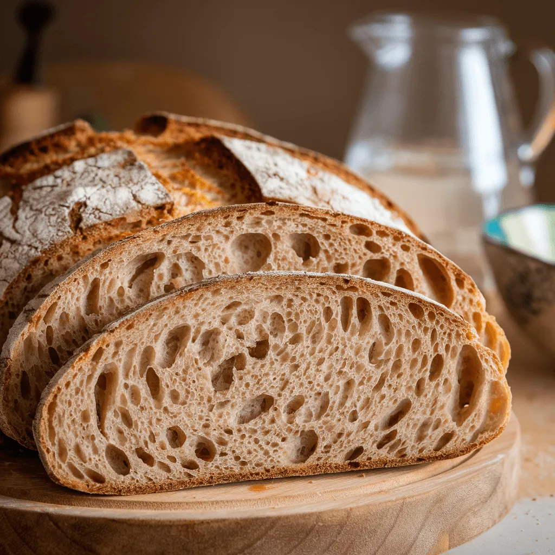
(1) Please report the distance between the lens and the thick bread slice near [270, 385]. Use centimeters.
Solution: 53 centimeters
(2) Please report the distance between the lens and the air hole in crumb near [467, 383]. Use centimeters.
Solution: 55 centimeters
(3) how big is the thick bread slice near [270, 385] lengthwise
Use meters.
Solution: 0.21 meters
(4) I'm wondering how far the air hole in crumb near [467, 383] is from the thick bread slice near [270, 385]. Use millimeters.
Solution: 94 millimeters
